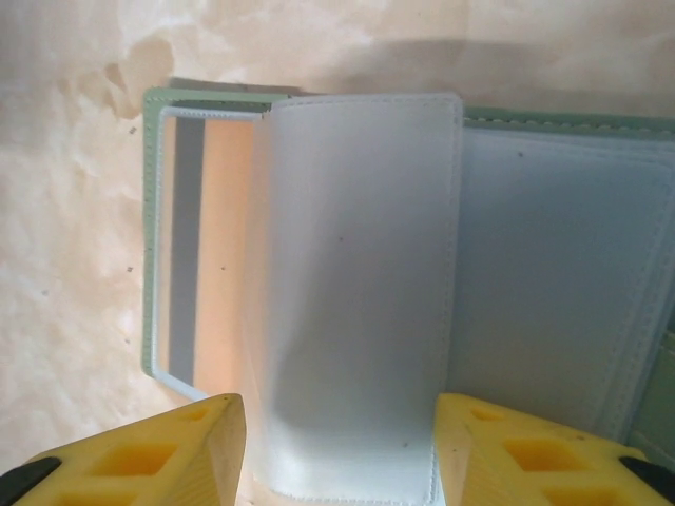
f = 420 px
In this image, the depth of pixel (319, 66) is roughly 4.3 in.
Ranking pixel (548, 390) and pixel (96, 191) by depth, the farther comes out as pixel (96, 191).
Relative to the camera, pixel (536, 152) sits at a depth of 3.2 in.
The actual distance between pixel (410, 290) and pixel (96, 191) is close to 5.7 in.
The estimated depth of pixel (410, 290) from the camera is 3.6 in.
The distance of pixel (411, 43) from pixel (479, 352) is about 2.8 in.
